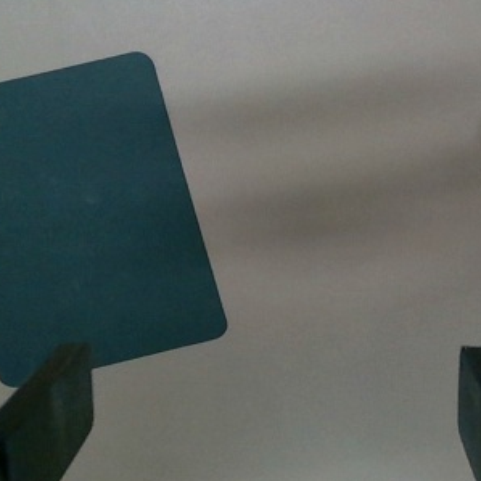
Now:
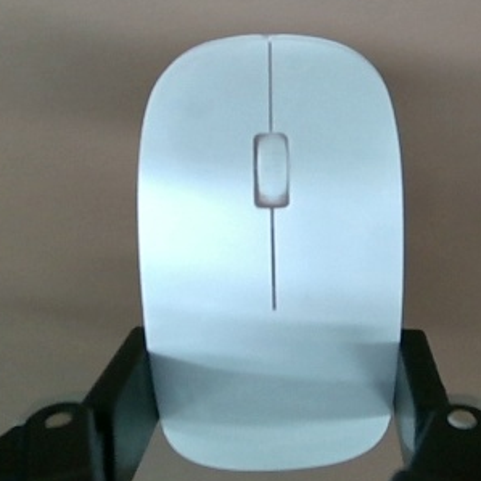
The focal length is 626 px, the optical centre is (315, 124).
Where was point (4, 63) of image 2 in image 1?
[210, 115]
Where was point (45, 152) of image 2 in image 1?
[243, 154]
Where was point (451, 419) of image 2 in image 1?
on the gripper
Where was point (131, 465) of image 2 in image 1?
on the gripper
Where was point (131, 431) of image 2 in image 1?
on the gripper
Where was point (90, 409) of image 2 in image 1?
on the gripper
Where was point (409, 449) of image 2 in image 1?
on the gripper
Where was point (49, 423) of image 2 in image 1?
on the gripper
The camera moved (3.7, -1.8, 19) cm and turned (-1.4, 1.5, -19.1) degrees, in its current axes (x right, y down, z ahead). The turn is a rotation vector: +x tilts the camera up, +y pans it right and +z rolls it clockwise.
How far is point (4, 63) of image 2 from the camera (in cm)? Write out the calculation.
Match in image 1: (210, 115)
Lens distortion: small
With the camera's turn undone = (210, 115) rotated by (1.4, -1.5, 19.1) degrees = (205, 63)
Disparity in x = 205 - 4 = 201 px
Pixels from centre = 205 - 315 = -110 px
Depth = (focal length * move right - pixels from centre * move ahead) / disparity = (626 * 3.7 - (-110) * 19) / 201 = (2316.2 - (-2090)) / 201 = 4406.2 / 201 = 21.9 cm
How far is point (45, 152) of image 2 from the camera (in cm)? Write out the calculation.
Match in image 1: (243, 154)
Lens distortion: small
With the camera's turn undone = (243, 154) rotated by (1.4, -1.5, 19.1) degrees = (223, 111)
Disparity in x = 223 - 45 = 178 px
Pixels from centre = 223 - 315 = -92 px
Depth = (focal length * move right - pixels from centre * move ahead) / disparity = (626 * 3.7 - (-92) * 19) / 178 = (2316.2 - (-1748)) / 178 = 4064.2 / 178 = 22.8 cm
